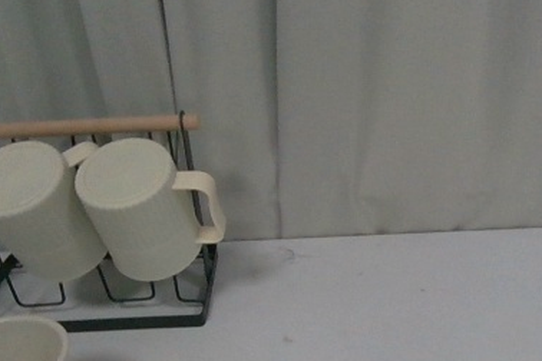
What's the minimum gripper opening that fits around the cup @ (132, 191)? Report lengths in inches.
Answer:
About 3.8 inches.
